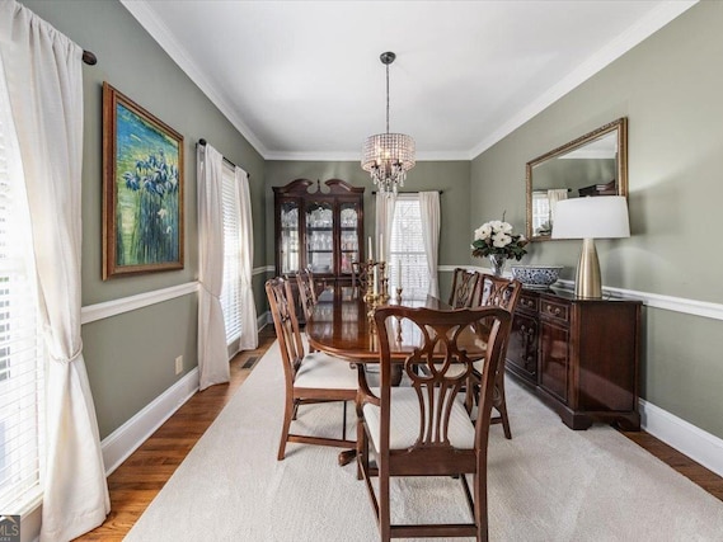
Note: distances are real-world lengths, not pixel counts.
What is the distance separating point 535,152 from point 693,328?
2.22 metres

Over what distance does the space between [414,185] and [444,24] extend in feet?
10.2

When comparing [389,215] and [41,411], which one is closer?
[41,411]

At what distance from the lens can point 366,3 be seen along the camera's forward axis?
2.10m

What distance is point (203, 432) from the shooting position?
223 centimetres

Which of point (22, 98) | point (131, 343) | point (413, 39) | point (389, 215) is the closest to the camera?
point (22, 98)

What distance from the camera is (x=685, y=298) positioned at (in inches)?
83.9

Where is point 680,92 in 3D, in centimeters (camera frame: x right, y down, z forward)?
(187, -105, 215)

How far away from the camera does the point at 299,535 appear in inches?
56.4

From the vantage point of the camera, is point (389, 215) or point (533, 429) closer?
point (533, 429)

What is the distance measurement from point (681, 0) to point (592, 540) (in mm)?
2873

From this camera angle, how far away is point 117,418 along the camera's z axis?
1.88 metres

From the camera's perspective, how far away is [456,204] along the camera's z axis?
216 inches

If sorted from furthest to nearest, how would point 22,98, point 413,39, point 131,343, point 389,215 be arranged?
point 389,215
point 413,39
point 131,343
point 22,98

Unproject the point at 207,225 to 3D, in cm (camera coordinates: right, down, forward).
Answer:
(-132, -39, 295)

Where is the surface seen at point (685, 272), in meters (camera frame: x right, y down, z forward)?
(1.88, 0.01, 2.13)

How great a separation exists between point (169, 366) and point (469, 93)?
11.6 ft

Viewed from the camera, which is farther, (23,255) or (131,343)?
(131,343)

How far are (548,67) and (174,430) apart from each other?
156 inches

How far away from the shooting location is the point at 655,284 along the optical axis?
2.32 metres

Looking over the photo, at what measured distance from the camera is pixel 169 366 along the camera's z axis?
2472 millimetres

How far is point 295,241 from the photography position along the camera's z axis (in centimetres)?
510

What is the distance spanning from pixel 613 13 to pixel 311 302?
9.73 feet
